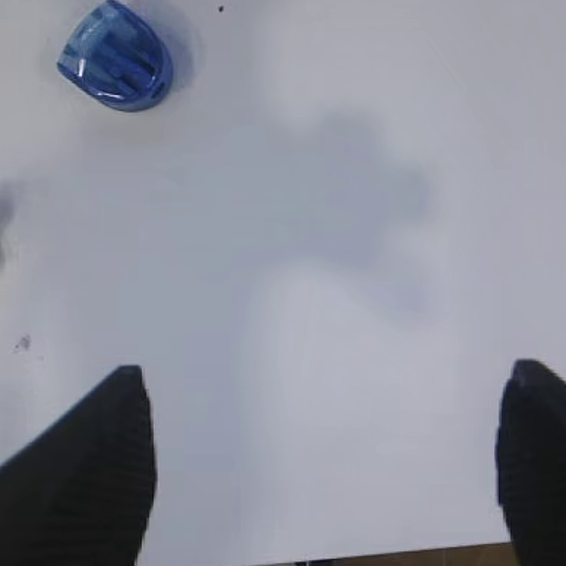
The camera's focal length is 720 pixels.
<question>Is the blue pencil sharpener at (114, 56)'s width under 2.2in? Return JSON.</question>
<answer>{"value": true}</answer>
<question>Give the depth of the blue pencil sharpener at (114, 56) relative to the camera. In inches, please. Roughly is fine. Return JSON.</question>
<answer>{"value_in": 11}</answer>
